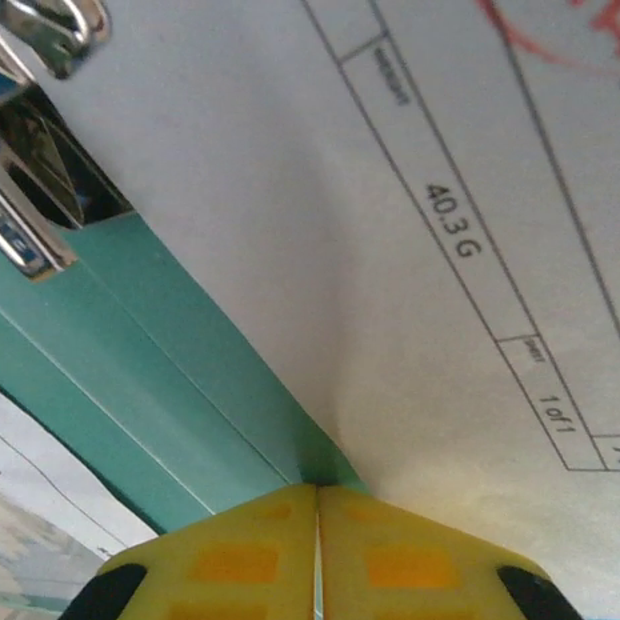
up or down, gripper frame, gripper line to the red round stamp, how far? 7.4 cm up.
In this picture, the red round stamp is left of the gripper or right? Right.
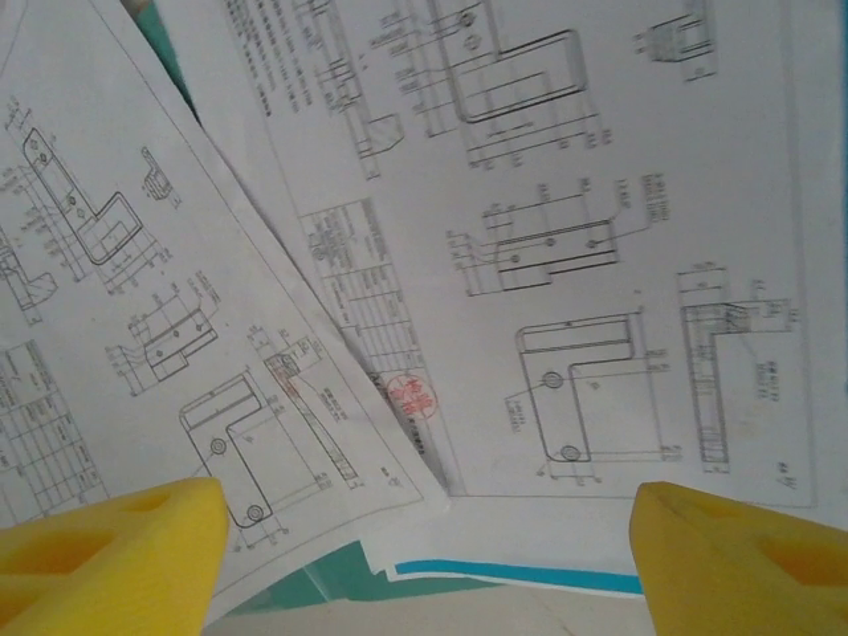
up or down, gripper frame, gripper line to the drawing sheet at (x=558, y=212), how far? 2.4 cm up.
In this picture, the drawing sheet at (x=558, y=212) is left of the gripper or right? Right.
